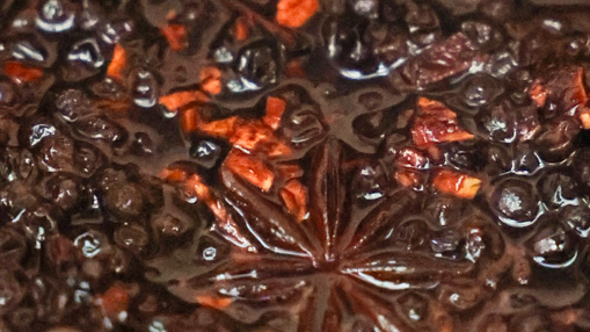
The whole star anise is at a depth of 27.9 centimeters.
